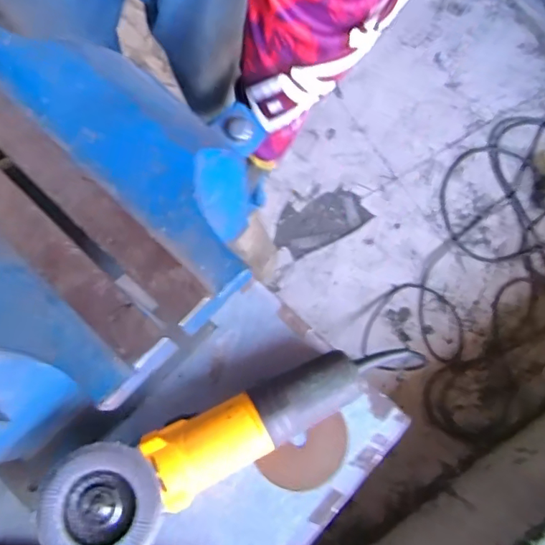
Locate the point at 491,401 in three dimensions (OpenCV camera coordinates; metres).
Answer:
(0.448, 0.263, 0.970)

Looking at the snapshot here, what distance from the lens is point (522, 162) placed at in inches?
45.04

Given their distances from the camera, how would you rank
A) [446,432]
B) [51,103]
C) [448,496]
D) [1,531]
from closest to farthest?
[51,103] < [1,531] < [448,496] < [446,432]

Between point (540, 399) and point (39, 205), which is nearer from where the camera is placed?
point (39, 205)

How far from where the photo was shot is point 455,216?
1112 millimetres

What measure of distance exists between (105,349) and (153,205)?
0.08 metres

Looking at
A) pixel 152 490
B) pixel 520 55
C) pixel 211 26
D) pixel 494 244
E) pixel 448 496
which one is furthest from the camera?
pixel 520 55

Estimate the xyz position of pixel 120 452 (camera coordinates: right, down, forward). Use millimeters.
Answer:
(-122, 146, 392)

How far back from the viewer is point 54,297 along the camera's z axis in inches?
10.40

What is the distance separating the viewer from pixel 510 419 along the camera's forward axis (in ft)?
3.05

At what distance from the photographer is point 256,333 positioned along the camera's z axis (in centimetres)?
51.3

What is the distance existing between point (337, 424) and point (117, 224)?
32.1 cm

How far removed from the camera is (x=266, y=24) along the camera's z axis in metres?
0.39

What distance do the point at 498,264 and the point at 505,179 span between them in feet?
0.70

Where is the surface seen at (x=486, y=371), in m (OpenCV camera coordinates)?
(0.451, 0.209, 1.001)

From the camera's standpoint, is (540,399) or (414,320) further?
(414,320)

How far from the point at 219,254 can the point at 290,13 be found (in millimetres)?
201

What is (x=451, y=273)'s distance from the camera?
107.3cm

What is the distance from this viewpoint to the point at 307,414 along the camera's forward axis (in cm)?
44.0

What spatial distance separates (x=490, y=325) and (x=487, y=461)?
28.7 centimetres

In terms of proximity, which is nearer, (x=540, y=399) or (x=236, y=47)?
(x=236, y=47)

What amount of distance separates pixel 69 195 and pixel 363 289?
85.5cm

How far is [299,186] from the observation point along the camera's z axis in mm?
1132
